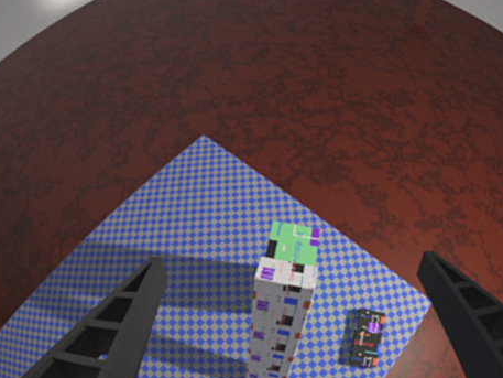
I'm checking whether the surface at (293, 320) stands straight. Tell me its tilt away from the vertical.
28 degrees
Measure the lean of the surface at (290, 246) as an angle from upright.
90 degrees
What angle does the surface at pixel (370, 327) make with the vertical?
90 degrees
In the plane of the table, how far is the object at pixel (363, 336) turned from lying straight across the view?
74 degrees
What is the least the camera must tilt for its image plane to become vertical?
57 degrees
